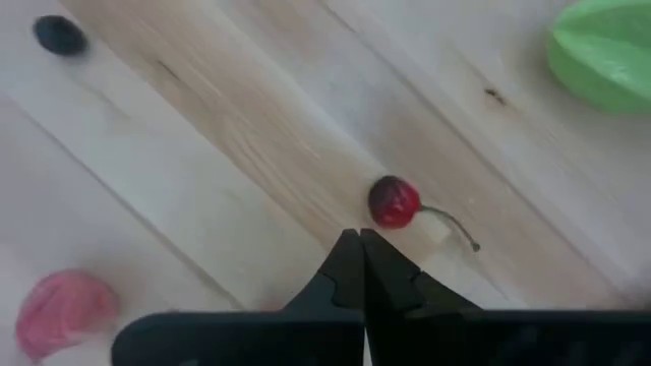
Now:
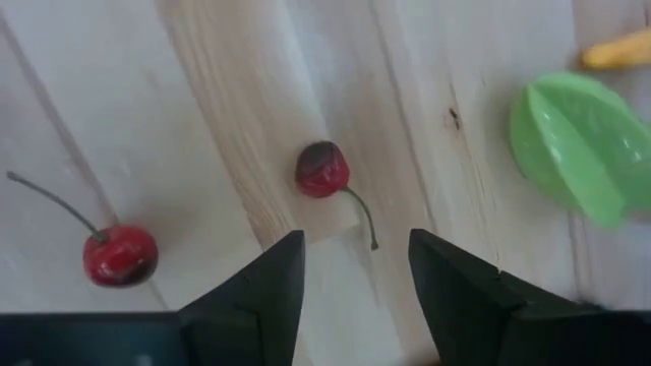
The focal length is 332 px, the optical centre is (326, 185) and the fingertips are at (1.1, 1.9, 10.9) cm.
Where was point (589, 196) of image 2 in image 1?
out of view
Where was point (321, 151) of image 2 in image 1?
[385, 188]
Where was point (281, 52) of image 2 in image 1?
[310, 120]
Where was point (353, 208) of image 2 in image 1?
[438, 221]
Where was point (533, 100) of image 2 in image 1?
[565, 40]
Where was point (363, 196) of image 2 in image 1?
[441, 206]
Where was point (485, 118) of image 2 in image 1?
[525, 80]
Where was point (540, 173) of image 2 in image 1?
[612, 100]
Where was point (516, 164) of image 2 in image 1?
[582, 102]
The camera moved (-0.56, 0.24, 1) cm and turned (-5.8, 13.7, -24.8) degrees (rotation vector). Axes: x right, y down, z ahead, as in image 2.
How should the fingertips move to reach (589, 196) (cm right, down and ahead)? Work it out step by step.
In image 1: out of view, so can't triangulate
Estimated depth ≈ 13.9 cm
Right of the camera = (x - centre x) × depth / focal length = (589 - 326) × 13.9 / 332 = 11.0 cm
Down from the camera = (y - centre y) × depth / focal length = (196 - 185) × 13.9 / 332 = 0.5 cm
From the fingertips = (right, down, depth) - fingertips = (11.0, 0.5, 13.9) - (1.1, 1.9, 10.9) = (9.9, -1.4, 3.0) cm
If I closed now, would that point be between the fingertips? no
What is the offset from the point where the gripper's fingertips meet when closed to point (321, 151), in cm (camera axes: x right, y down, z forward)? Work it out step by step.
In image 1: (385, 188)
Lens distortion: small
With the camera's turn undone = (385, 188) rotated by (5.8, -13.7, 24.8) degrees = (308, 163)
Parallax in x = 308 - 321 = -13 px
Pixels from centre = 308 - 326 = -18 px
Depth = (focal length × move right - pixels from centre × move ahead) / parallax = (332 × (-0.56) - (-18) × 1) / (-13) = (-185.92 - (-18)) / (-13) = -167.92 / (-13) = 12.9 cm
Right of the camera = (x - centre x) × depth / focal length = (321 - 326) × 12.9 / 332 = -0.2 cm
Down from the camera = (y - centre y) × depth / focal length = (151 - 185) × 12.9 / 332 = -1.3 cm
From the fingertips = (right, down, depth) - fingertips = (-0.2, -1.3, 12.9) - (1.1, 1.9, 10.9) = (-1.3, -3.2, 2.0) cm
If I closed now, would that point be between the fingertips? no
